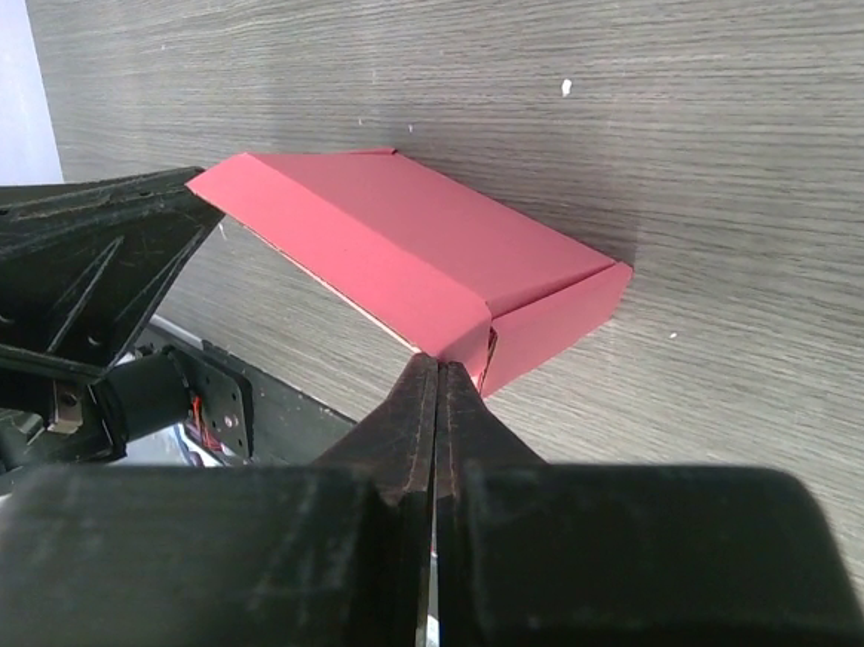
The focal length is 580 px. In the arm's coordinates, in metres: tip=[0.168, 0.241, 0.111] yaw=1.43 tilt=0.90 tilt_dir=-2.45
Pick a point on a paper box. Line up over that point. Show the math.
Paper box: at (483, 288)
Going straight down, the gripper lands at: (507, 341)
Offset right in the picture ~ -0.004 m
Offset up in the picture ~ 0.018 m
Picture right, in the arm's axes = (cos(yaw), sin(yaw)) = (cos(1.43), sin(1.43)) = (0.140, 0.990)
Picture up, in the arm's axes = (-sin(yaw), cos(yaw)) = (-0.990, 0.140)
Move = offset right * picture right + offset up * picture up = -0.004 * (0.140, 0.990) + 0.018 * (-0.990, 0.140) = (-0.018, -0.001) m
Goal = tip + move = (0.168, 0.241) + (-0.018, -0.001) = (0.150, 0.240) m
Distance to move = sqrt((-0.018)**2 + (-0.001)**2) = 0.018 m
Lined up already (within 0.02 m)? 0.018 < 0.02, so yes
